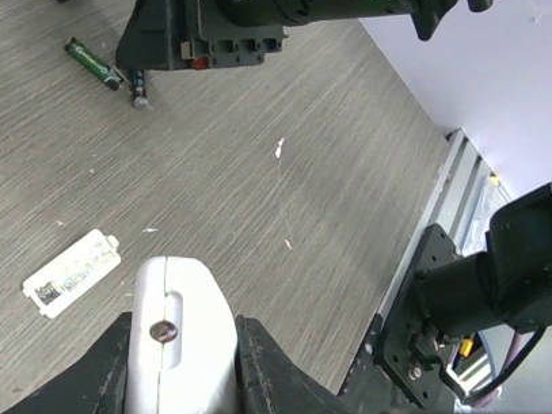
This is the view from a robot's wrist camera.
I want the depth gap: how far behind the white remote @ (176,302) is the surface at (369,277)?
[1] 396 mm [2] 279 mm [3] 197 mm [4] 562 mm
1
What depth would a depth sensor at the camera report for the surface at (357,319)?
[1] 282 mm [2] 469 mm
2
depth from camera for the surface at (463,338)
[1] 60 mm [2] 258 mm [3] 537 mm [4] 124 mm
3
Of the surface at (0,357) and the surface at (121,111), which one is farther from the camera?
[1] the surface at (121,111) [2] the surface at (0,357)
1
